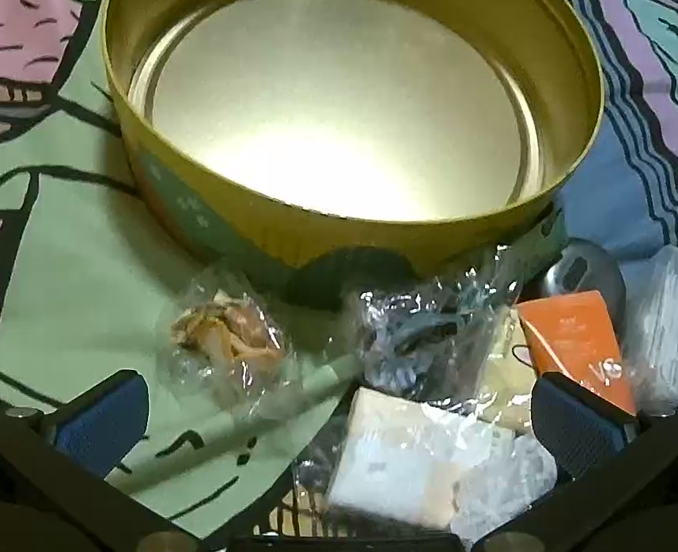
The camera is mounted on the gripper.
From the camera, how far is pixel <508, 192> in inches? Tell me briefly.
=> Depth: 13.8 in.
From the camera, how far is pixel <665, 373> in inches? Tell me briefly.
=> Depth: 10.0 in.
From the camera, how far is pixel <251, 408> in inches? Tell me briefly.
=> Depth: 9.8 in.
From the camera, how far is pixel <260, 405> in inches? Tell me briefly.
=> Depth: 9.9 in.
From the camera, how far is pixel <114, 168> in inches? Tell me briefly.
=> Depth: 12.3 in.
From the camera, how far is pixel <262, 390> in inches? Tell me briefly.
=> Depth: 10.0 in.
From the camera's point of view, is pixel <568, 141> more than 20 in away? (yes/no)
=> no
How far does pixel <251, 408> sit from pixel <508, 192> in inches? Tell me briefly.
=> It's about 8.0 in.
